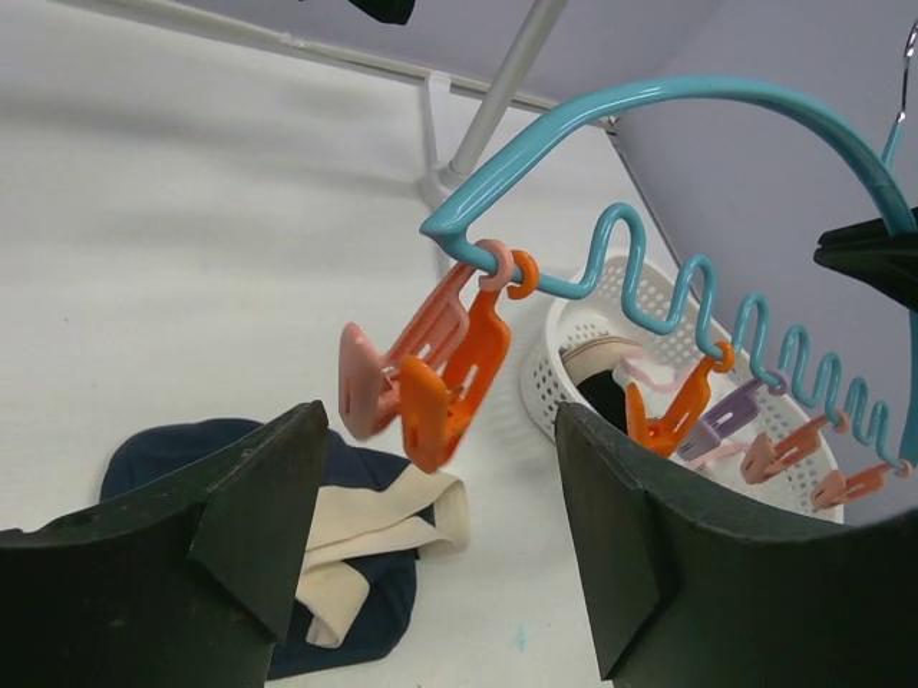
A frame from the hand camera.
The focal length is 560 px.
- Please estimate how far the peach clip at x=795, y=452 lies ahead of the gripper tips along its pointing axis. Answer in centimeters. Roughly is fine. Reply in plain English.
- Ignoring sideways offset, the peach clip at x=795, y=452 is ahead of the fingertips along the gripper's pointing direction by 7 centimetres.
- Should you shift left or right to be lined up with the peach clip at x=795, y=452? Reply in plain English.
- Horizontally, the peach clip at x=795, y=452 is offset from the gripper to the right.
